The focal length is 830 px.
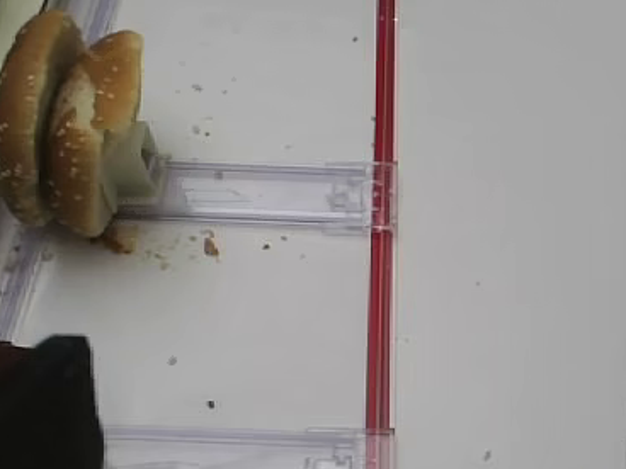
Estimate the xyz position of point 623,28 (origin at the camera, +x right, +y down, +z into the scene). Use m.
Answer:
(0.181, -0.121, 0.470)

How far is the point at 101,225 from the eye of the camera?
0.377 m

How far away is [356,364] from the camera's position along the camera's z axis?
1.192 ft

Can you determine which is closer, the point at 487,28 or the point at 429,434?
the point at 429,434

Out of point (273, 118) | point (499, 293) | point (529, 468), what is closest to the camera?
point (529, 468)

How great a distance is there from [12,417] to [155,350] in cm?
27.6

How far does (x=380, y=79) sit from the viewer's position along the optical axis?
0.452 meters

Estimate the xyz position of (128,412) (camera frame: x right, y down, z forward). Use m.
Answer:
(-0.075, 0.073, 0.355)

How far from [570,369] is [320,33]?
0.234 metres

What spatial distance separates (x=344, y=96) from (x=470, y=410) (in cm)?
18.3

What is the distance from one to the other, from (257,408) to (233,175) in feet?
0.398

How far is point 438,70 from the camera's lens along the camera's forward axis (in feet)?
1.493

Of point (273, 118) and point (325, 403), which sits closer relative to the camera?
point (325, 403)

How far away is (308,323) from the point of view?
37.4 cm

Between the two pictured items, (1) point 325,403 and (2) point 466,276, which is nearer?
(1) point 325,403

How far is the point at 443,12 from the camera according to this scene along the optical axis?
0.480 m

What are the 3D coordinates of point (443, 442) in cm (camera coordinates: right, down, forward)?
(5.3, 8.5, 34.4)

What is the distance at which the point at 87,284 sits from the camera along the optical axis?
1.272 ft

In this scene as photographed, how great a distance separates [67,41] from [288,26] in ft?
0.504

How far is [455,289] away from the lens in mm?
382

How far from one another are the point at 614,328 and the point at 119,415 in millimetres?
216

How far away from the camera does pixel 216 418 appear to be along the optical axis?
0.352m

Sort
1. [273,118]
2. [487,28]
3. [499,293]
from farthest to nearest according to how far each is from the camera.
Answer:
[487,28], [273,118], [499,293]
